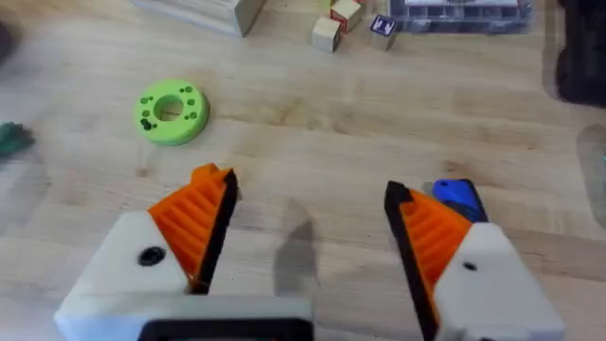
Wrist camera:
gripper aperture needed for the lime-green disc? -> around 8.4 cm
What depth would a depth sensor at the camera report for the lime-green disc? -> around 42.2 cm
